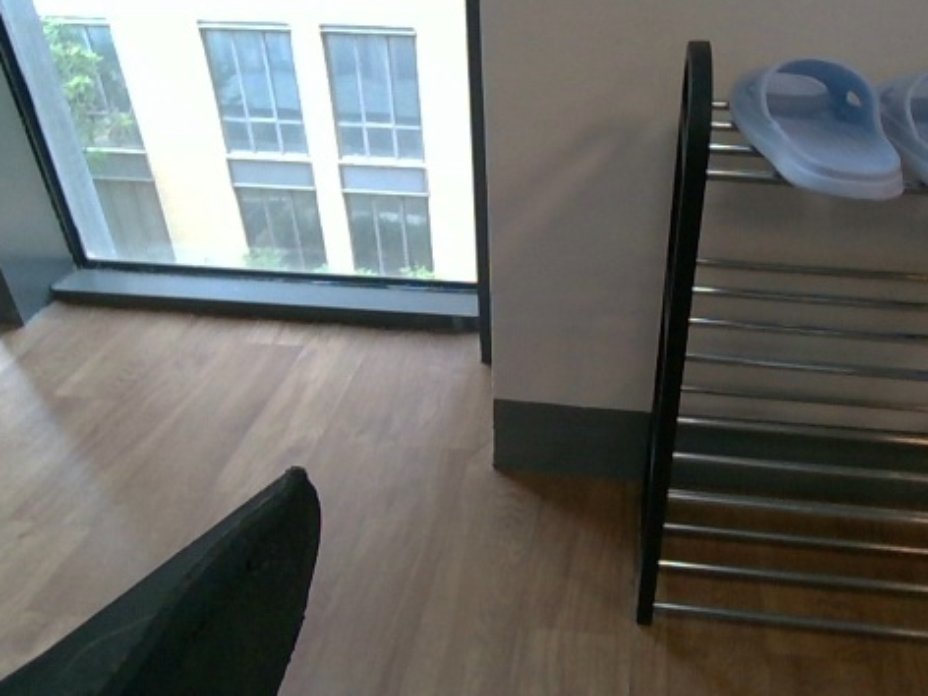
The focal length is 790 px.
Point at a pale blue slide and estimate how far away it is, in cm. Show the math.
Location: (807, 113)
Edge pixels: (764, 154), (877, 116)
Apparent size = sqrt((877 - 764)^2 + (154 - 116)^2) = 119 px
True size ≈ 8.8 cm
Distance = focal length * true size / apparent size = 790 * 8.8 / 119 = 58.4 cm
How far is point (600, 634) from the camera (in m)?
0.787
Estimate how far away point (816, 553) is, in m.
0.841
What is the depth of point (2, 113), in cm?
126.2
